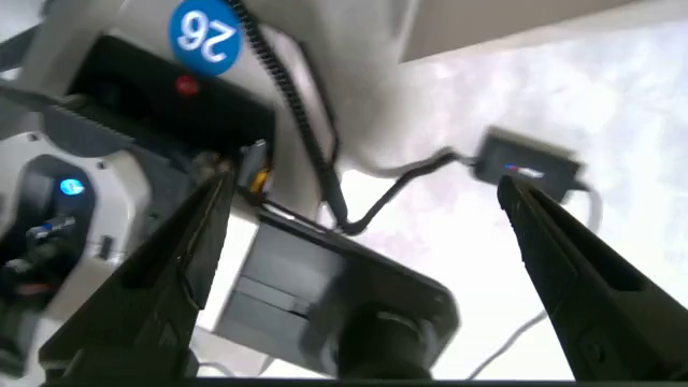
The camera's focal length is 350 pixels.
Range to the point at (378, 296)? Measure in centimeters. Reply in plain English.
Along the camera's viewing axis, the point at (378, 296) is 34.0 centimeters out.
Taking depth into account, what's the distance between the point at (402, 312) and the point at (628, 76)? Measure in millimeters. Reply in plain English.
The point at (402, 312) and the point at (628, 76) sit about 711 millimeters from each other.
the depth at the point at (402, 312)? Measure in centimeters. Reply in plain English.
The range from the camera to the point at (402, 312) is 33.9 centimeters.
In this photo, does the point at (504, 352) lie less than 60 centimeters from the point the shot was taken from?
No
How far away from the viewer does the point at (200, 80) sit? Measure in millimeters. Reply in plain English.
Looking through the camera, the point at (200, 80) is about 482 millimeters away.
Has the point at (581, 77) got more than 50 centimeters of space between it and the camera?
Yes
